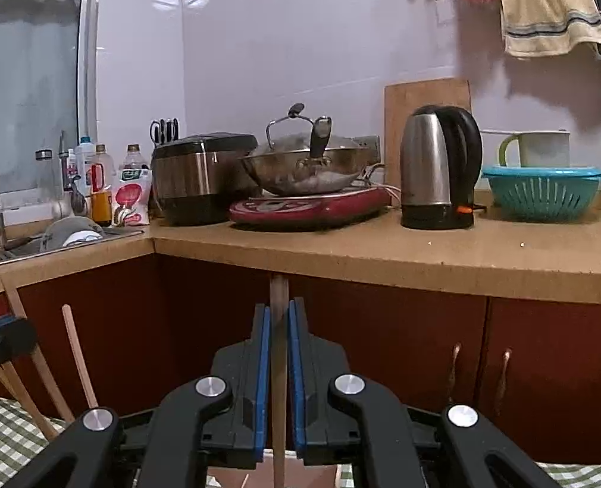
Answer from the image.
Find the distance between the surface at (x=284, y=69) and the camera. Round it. Roughly 1.17 m.
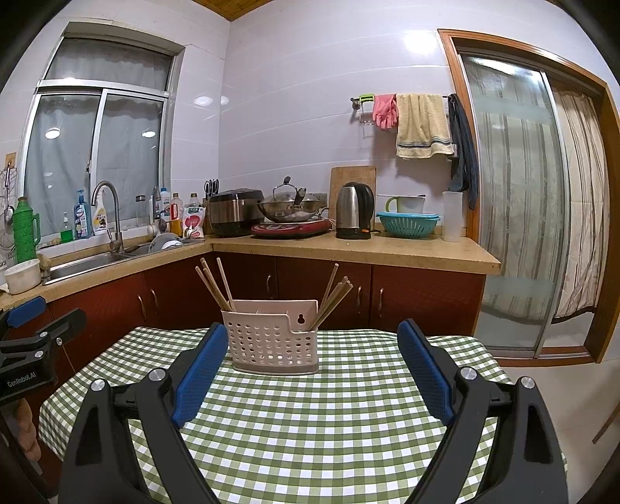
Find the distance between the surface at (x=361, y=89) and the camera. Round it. Roughly 1.08 m.
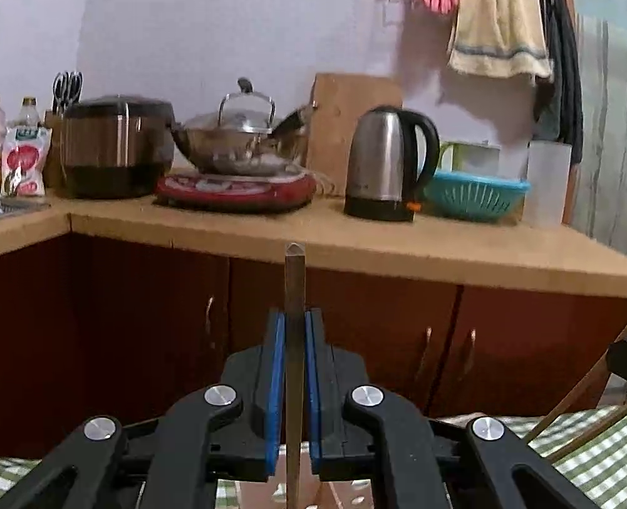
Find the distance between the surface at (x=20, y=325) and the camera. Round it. Roughly 0.53 m.
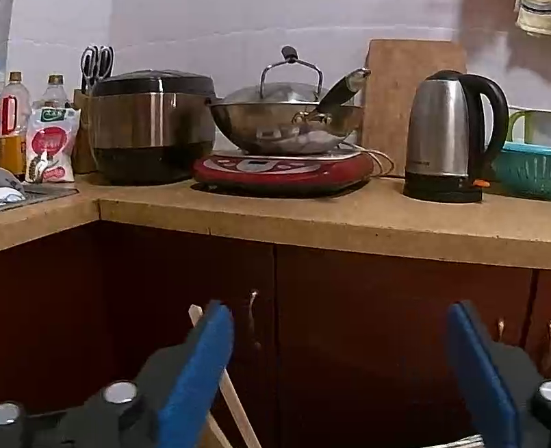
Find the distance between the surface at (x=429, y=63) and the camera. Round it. Roughly 0.93 m.
